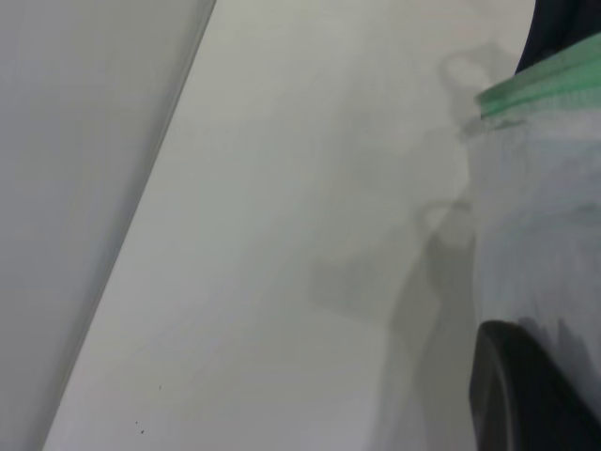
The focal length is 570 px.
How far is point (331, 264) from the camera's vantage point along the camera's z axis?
0.376 meters

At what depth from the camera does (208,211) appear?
1.290ft

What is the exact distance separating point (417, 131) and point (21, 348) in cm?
30.2

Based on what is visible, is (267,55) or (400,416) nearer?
(400,416)

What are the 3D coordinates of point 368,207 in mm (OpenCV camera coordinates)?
(42, -17, 394)

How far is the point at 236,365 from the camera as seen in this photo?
13.75 inches

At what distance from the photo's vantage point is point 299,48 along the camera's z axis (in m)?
0.444

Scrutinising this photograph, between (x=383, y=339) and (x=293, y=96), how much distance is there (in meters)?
0.194

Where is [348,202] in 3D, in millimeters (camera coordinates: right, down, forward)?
(29, -21, 396)

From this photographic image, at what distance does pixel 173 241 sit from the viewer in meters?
0.385

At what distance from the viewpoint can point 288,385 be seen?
1.122 ft

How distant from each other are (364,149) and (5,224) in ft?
0.825

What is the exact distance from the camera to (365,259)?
1.234ft

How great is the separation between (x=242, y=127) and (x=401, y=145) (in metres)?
0.115

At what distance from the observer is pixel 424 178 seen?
397mm

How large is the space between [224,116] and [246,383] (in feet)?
0.631

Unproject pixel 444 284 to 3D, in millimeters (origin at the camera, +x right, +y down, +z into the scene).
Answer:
(87, 33, 363)

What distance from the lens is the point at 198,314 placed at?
364 millimetres

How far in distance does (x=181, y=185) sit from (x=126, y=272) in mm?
71
